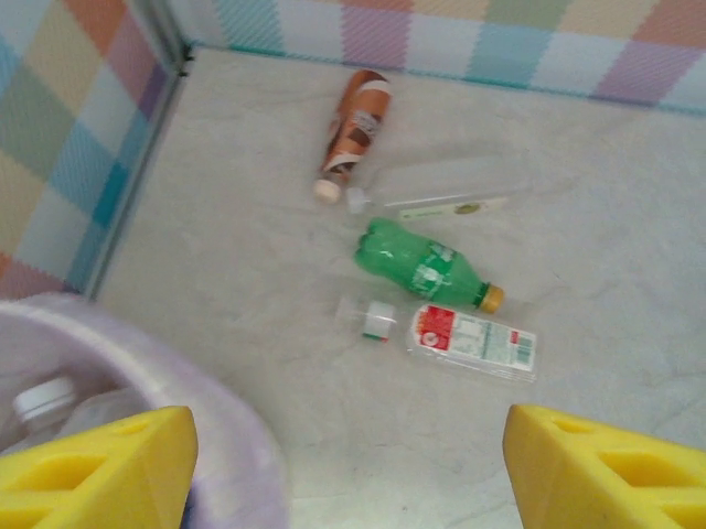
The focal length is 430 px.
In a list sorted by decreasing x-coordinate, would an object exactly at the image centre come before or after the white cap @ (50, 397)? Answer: before
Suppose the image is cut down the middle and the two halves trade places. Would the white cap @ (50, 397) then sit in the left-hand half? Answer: no
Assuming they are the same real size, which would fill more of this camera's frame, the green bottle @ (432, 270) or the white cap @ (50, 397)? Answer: the white cap
